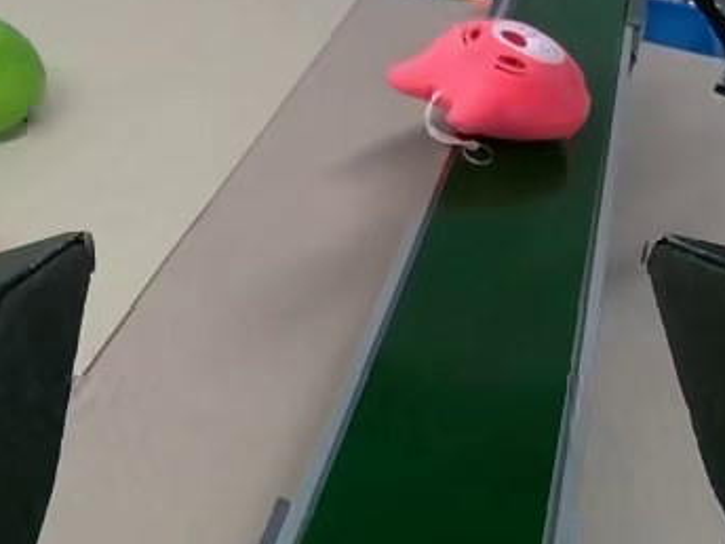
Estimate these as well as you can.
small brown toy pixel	no small brown toy in this image
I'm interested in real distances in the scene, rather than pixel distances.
distance between the spot at pixel (447, 201) and the spot at pixel (209, 167)	7.0 inches
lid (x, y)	no lid visible
nearer to lens (the spot at pixel (447, 87) / the spot at pixel (317, 148))	the spot at pixel (447, 87)
estimated depth of the pink toy at (500, 83)	16.0 inches
